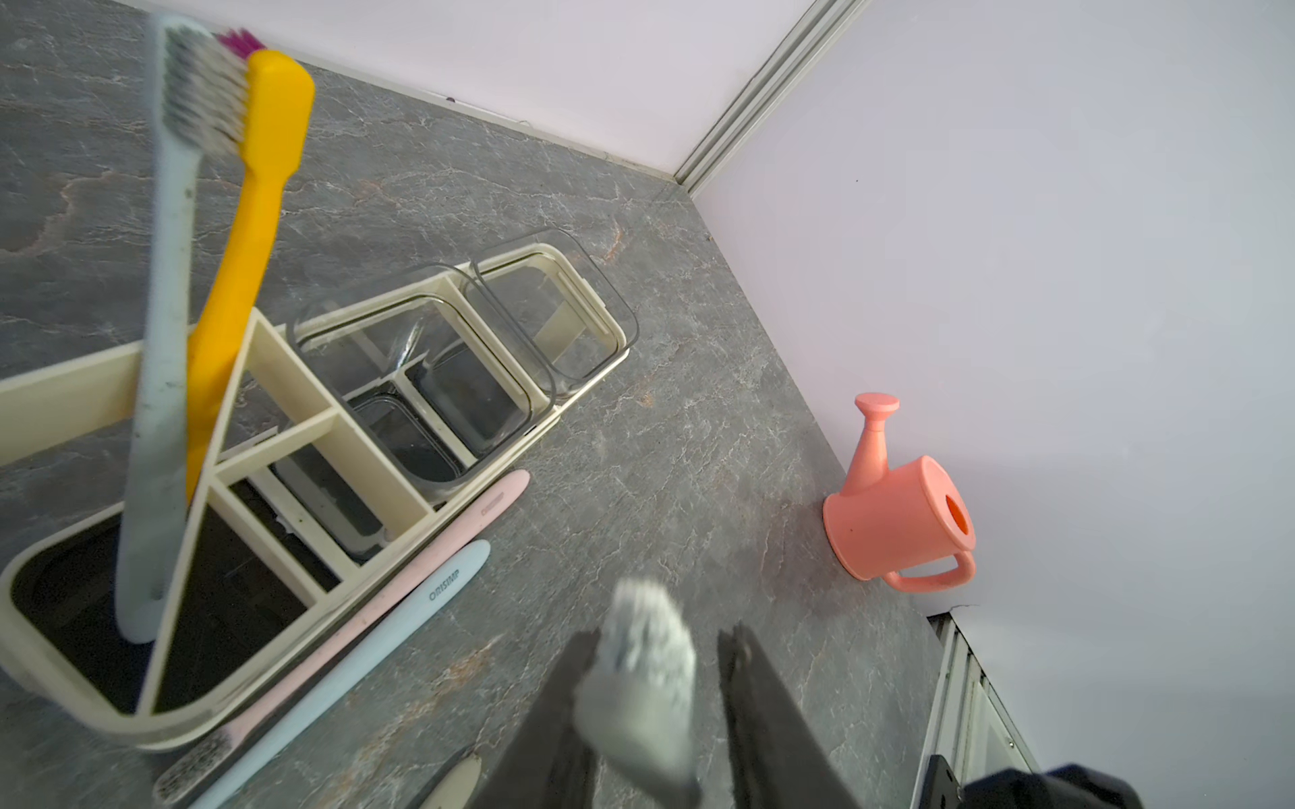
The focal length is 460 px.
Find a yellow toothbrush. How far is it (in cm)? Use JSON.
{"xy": [280, 85], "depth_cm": 9.7}
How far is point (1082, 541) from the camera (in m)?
0.538
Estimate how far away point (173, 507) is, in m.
0.134
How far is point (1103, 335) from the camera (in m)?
0.500
